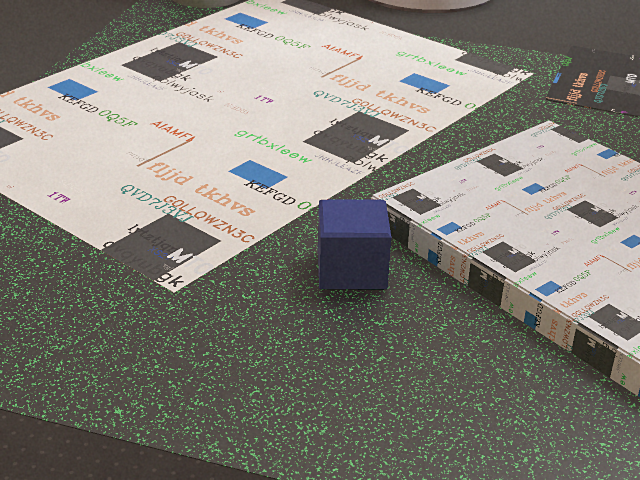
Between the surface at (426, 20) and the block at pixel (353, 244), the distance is 31.6 cm.
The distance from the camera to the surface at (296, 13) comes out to 68.9 cm.
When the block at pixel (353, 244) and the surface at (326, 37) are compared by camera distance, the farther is the surface at (326, 37).
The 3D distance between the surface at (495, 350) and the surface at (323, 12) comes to 36.1 cm.
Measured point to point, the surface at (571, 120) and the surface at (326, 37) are 17.5 cm apart.
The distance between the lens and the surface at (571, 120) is 56.5 cm.
